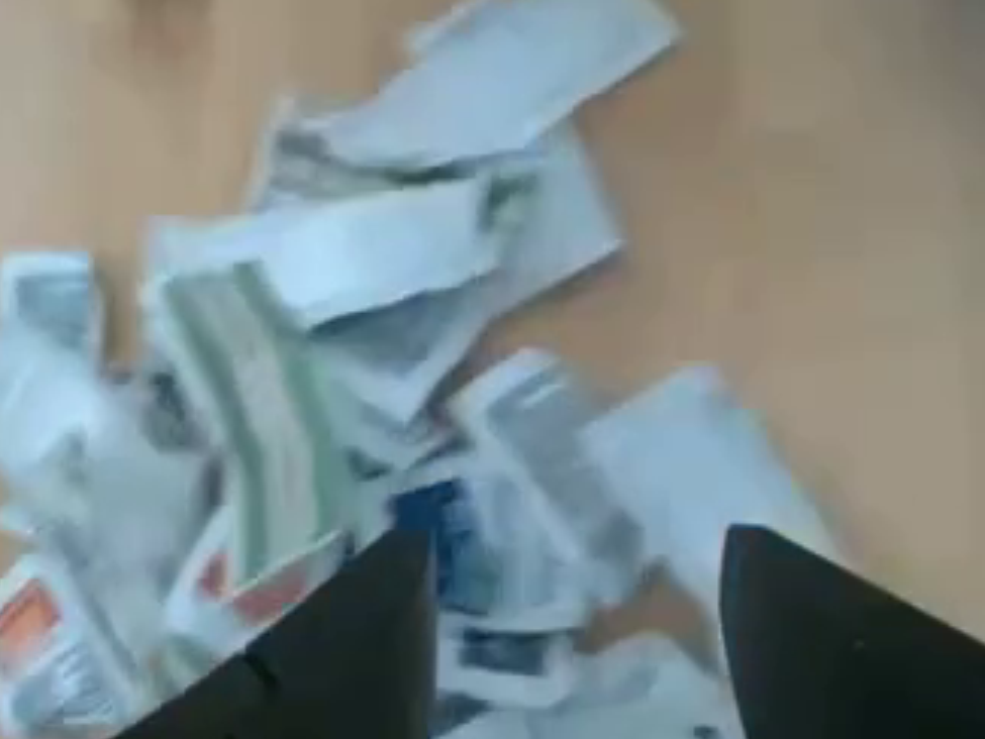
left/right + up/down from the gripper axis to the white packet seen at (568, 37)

11 mm to the right and 60 mm up

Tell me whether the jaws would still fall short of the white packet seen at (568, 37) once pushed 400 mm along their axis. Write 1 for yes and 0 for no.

0

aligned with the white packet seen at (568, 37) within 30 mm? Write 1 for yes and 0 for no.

0

